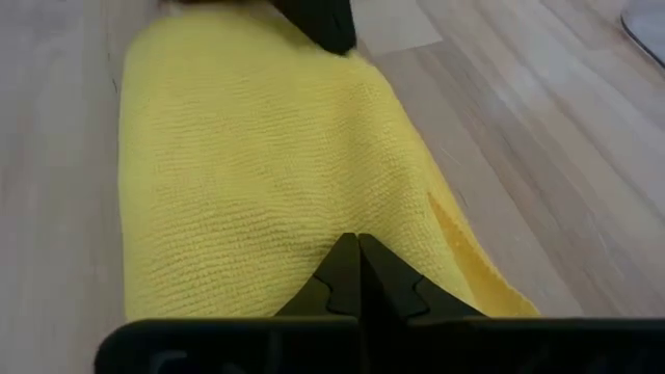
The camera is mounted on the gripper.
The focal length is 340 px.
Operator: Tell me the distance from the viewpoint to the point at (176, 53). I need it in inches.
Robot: 5.5
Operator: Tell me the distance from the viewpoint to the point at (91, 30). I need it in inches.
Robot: 6.9
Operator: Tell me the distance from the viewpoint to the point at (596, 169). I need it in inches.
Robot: 5.5
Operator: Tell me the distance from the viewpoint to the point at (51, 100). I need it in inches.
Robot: 6.0
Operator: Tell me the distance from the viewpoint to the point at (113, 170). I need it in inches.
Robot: 5.3
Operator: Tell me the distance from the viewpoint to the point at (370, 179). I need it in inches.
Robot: 4.7
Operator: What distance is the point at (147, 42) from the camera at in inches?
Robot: 5.6
